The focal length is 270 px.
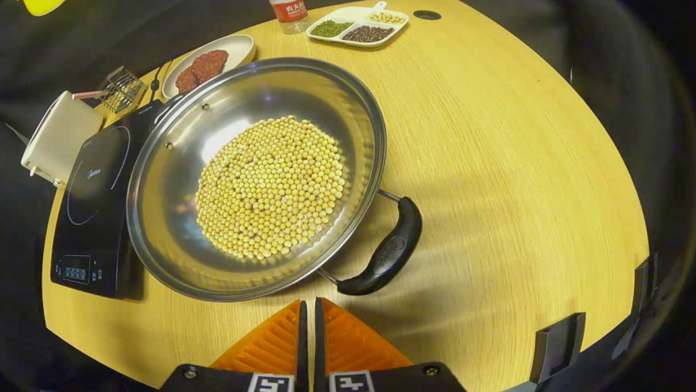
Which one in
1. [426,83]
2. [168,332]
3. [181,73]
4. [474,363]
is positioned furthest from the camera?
[181,73]

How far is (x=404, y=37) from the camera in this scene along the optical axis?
349 mm

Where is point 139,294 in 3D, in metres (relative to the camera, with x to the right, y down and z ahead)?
(-0.261, 0.149, 0.233)

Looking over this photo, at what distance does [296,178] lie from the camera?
24.6cm

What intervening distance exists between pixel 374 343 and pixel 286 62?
28.5 cm

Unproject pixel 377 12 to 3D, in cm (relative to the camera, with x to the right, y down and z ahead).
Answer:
(7.5, -39.4, 38.1)

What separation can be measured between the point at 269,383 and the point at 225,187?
238mm

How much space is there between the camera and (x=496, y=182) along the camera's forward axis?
229 millimetres

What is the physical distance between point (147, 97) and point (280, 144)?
1.514 feet

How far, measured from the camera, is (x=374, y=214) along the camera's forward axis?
23.7cm

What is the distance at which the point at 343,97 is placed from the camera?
224 mm

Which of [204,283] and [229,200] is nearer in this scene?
[204,283]

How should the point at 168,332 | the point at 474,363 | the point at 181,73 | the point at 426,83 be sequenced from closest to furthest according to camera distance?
the point at 474,363 < the point at 168,332 < the point at 426,83 < the point at 181,73

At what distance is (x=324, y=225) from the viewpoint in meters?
0.223

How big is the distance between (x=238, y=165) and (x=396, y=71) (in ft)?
0.825

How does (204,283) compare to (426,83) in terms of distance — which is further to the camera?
(426,83)

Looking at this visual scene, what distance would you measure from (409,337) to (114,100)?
729 mm

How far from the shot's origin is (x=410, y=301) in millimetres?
200

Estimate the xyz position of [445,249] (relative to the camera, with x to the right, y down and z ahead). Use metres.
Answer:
(0.087, 0.052, 0.214)

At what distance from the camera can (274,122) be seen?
0.906ft

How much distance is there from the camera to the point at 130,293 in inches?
9.24

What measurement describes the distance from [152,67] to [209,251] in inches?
26.19

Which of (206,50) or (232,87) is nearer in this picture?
(232,87)
